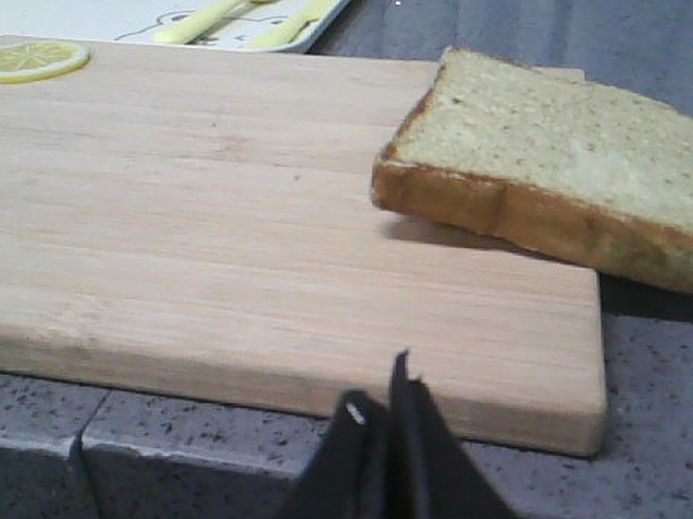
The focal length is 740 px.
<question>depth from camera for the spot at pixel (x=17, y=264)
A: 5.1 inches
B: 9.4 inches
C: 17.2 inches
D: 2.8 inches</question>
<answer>B</answer>
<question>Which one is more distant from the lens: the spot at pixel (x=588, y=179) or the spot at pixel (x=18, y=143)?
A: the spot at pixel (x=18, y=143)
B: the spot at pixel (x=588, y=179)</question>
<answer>A</answer>
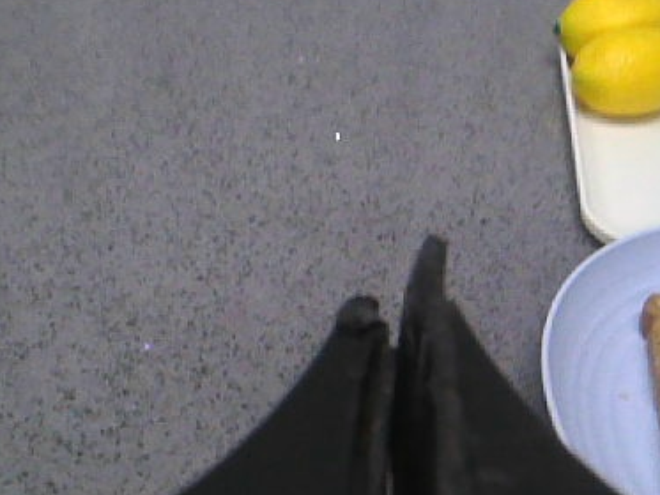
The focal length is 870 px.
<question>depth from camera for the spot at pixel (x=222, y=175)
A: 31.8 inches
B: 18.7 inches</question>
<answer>B</answer>
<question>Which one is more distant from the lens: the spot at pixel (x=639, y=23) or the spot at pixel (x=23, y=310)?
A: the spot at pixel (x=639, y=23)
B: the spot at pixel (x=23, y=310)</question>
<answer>A</answer>
